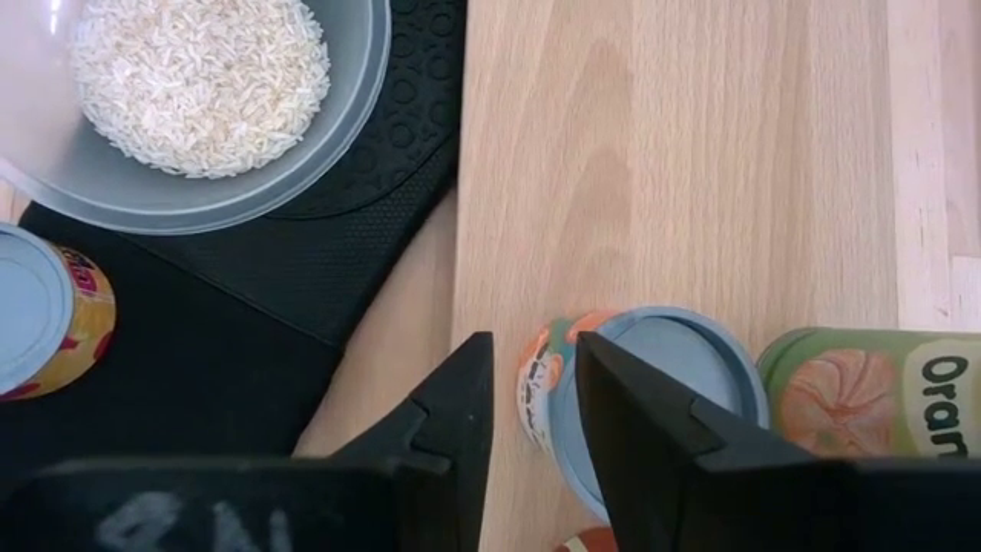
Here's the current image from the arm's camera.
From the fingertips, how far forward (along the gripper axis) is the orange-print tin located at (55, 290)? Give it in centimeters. Still 6.7 cm.
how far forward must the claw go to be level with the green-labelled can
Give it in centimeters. 3.6 cm more.
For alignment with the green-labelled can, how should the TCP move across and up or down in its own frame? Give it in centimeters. You'd go 11.0 cm right and 3.2 cm down.
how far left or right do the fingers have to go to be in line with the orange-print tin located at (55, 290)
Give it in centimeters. It comes to 16.6 cm left.
